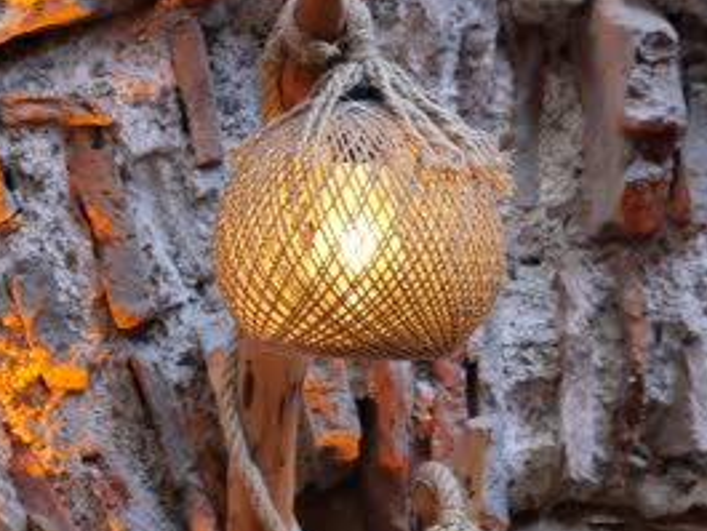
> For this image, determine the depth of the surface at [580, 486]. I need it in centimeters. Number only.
276.6
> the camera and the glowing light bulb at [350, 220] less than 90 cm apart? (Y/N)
N
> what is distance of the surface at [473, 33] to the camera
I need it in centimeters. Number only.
270.0
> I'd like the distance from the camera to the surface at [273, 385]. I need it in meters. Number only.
2.287
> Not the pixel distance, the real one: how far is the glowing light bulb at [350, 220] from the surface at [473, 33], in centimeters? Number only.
83.5
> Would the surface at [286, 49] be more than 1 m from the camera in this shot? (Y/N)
Y
